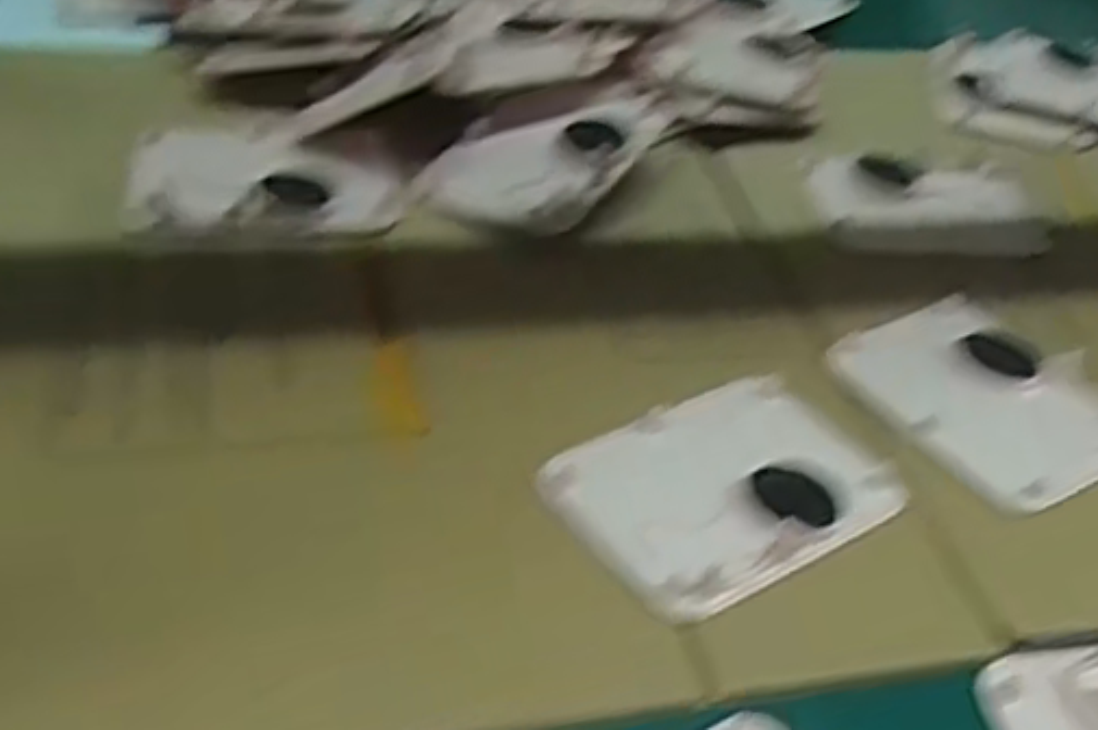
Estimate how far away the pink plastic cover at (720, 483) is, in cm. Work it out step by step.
Edge pixels: (537, 472), (905, 504)
Real size ~ 14.7 cm
Size in pixels = sqrt((905 - 537)**2 + (504 - 472)**2) = 369 px
Focal length ~ 1280 px
Depth = focal length * real size / size in pixels = 1280 * 14.7 / 369 = 51.0 cm
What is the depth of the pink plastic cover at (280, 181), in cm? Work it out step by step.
Edge pixels: (124, 187), (405, 187)
Real size ~ 13.7 cm
Size in pixels = 405 - 124 = 281 px
Depth = focal length * real size / size in pixels = 1280 * 13.7 / 281 = 62.4 cm
